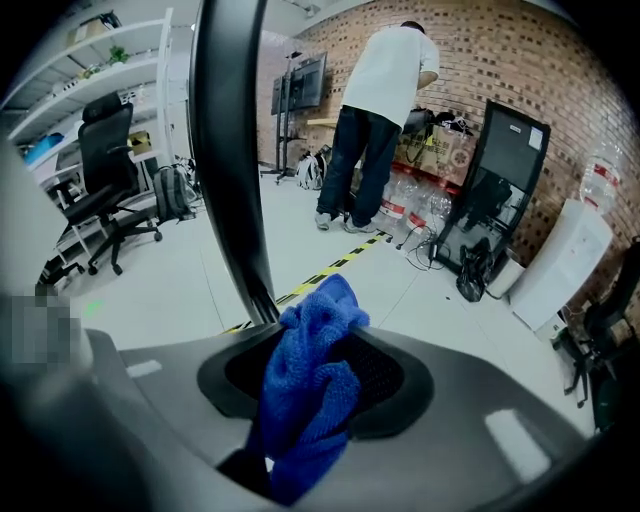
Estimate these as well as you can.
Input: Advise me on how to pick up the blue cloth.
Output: Pinch a raised fold and lift gently.
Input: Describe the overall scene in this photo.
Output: This is an indoor workspace with a pale tiled floor, a brick wall and white shelving, seen through a wide-angle lens. A person in a white top and dark trousers stands facing away near large water bottles and a cardboard box. In the foreground, a blue cloth hangs over part of a grey and black device.
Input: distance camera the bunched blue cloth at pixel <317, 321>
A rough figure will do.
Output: 10 cm
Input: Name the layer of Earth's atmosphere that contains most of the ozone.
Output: The stratosphere.
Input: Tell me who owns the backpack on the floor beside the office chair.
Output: I can't tell who owns the backpack from the photo.
